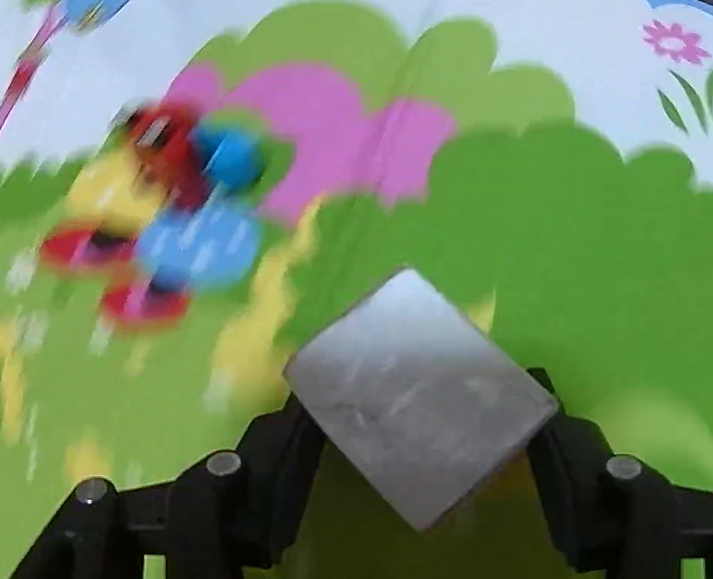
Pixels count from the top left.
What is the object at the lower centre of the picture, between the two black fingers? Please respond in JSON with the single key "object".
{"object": "grey block"}
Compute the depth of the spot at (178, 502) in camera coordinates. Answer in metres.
0.072 metres
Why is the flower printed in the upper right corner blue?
The flower printed in the upper right corner is pink, not blue.
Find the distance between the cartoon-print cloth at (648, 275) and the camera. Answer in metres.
0.129 metres
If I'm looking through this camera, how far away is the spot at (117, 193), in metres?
0.191 metres
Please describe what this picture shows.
A black two-fingered gripper holds a grey, block-like object above a brightly coloured surface printed with cartoon bushes, grass and flowers.
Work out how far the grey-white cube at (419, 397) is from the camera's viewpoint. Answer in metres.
0.079 metres
